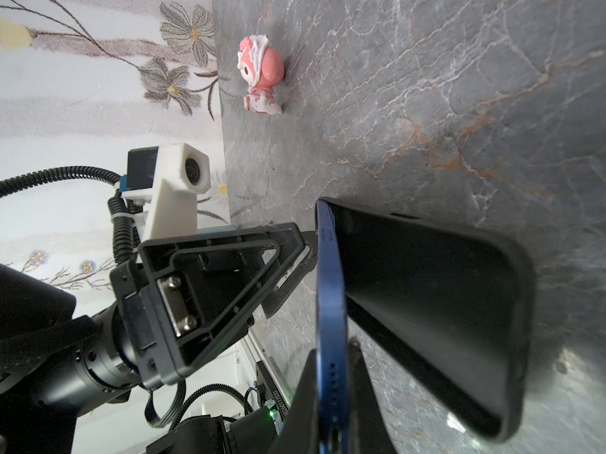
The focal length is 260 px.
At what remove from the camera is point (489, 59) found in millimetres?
88

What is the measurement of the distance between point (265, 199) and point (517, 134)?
0.29m

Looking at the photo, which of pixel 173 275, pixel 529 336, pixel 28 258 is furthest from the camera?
pixel 28 258

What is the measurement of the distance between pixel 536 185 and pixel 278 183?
0.24 meters

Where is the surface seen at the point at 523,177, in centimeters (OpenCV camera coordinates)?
(8.0, -1.7, 8.4)

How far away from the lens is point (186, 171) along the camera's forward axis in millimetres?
203

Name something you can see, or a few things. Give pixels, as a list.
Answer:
- black phone case (453, 299)

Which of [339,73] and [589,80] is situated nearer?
[589,80]

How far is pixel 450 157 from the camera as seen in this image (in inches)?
4.25

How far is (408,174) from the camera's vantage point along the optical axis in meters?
0.13

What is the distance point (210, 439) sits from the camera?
13.17 inches

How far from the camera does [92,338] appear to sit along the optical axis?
0.607ft

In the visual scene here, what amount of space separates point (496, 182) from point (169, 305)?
15.7cm

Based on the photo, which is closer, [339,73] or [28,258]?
[339,73]

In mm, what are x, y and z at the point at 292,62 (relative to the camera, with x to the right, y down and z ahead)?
(-8, -139, 229)

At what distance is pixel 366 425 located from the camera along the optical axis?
0.209ft

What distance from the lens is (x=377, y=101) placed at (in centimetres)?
14.2

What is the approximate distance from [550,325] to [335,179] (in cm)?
14.2
